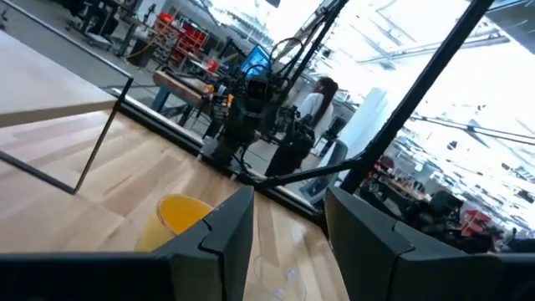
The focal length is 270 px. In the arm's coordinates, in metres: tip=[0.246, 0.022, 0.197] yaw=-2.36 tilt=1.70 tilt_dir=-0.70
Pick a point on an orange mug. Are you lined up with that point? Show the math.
Orange mug: pixel (180, 218)
Spot straight below the gripper: below the picture
Gap right in the picture ≈ -0.045 m
Gap up in the picture ≈ 0.182 m
Picture right, in the arm's axes = (cos(yaw), sin(yaw)) = (cos(-2.36), sin(-2.36)) = (-0.710, -0.704)
Picture up, in the arm's axes = (-sin(yaw), cos(yaw)) = (0.704, -0.710)
Move = gap right × picture right + gap up × picture up = -0.045 × (-0.710, -0.704) + 0.182 × (0.704, -0.710) = (0.160, -0.098) m
Target = tip + move = (0.246, 0.022) + (0.160, -0.098) = (0.406, -0.076) m
Distance to move = √(0.160² + (-0.098)²) = 0.188 m
Lined up (within 0.02 m)? 0.188 ≥ 0.02, so no
